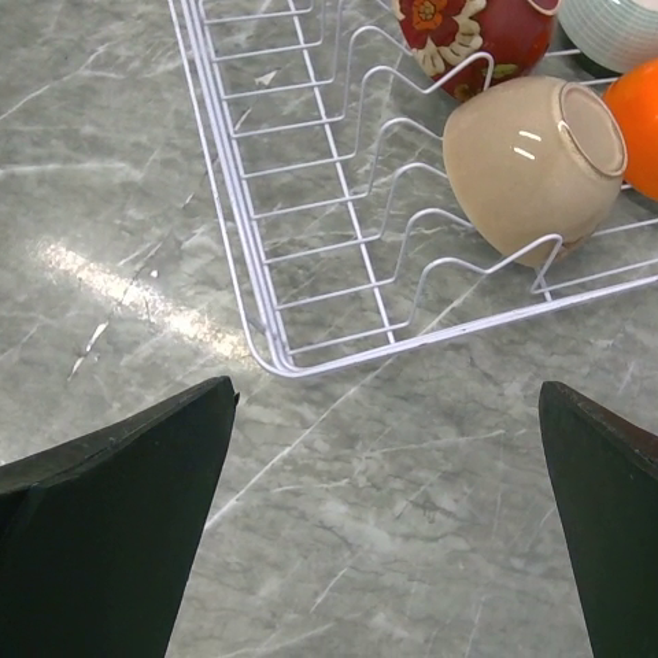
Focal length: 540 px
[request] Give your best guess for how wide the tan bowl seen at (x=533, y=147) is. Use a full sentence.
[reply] In reality, the tan bowl seen at (x=533, y=147) is 4.1 inches wide.
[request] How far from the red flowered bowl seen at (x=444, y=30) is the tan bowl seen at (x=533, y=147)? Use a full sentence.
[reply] The estimated distance from the red flowered bowl seen at (x=444, y=30) to the tan bowl seen at (x=533, y=147) is 3.8 inches.
